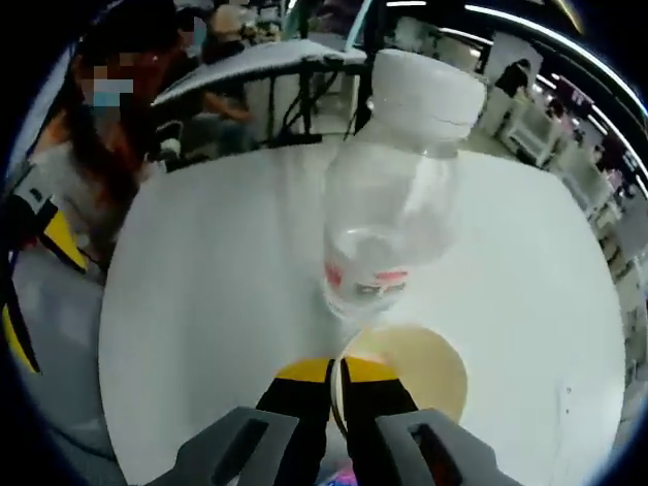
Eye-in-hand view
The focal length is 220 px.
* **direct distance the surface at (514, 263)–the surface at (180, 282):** 41 cm
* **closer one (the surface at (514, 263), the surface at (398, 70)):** The surface at (398, 70)
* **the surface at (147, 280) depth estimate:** 19 cm
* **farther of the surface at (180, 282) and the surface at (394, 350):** The surface at (180, 282)
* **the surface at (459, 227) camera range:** 24 cm
